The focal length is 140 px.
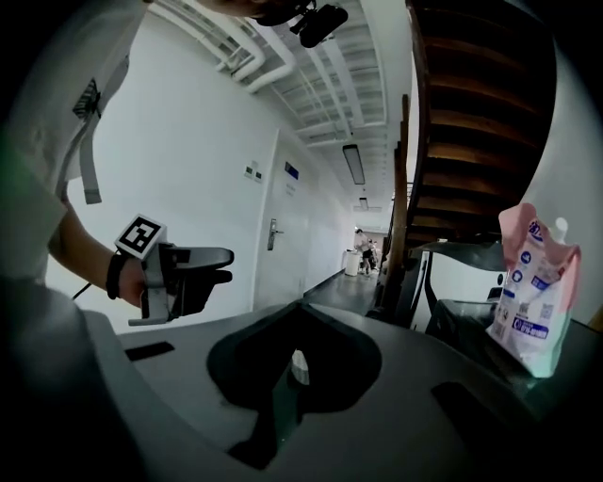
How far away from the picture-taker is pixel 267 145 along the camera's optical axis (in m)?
1.250

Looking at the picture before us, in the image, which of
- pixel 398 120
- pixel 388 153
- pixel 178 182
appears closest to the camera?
pixel 178 182

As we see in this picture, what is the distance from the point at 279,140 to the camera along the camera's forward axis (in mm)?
1384

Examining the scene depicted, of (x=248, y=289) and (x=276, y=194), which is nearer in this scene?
(x=248, y=289)

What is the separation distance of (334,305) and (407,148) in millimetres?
2321

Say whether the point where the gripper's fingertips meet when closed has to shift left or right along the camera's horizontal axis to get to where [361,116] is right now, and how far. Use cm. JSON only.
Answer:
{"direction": "right", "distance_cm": 62.9}

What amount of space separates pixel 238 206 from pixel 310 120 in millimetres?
1561

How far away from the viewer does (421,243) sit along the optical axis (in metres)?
1.577

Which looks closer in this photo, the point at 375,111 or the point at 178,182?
the point at 178,182

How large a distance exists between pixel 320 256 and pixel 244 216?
1.908 m

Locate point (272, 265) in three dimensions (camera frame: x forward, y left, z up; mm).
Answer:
(1545, 328, -341)

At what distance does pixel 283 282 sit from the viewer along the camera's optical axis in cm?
174.3

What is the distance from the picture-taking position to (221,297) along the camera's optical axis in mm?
1009

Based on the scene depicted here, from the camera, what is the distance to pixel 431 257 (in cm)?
63.0

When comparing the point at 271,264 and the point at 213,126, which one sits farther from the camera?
the point at 271,264

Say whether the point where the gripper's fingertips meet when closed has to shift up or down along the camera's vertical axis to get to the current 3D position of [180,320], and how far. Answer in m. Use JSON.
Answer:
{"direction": "down", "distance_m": 0.530}

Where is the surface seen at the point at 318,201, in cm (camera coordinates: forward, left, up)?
(243.0, -29.4, 58.8)

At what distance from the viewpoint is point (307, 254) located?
2.254 m

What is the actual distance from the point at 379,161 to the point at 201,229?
113.24 inches

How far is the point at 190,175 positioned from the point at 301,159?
1.448m

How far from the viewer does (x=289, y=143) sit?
1557mm

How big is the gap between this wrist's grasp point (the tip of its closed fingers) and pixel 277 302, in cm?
178.2

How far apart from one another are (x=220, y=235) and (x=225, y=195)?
30.8 centimetres

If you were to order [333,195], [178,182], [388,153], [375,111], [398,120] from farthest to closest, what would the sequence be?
[333,195] > [388,153] > [375,111] > [398,120] > [178,182]

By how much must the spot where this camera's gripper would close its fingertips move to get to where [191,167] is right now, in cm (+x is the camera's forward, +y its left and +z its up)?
(61.5, 70.0, 49.2)

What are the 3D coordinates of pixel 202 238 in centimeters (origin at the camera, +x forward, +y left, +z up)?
(85.2, 68.2, -2.2)

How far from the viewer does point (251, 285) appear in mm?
1282
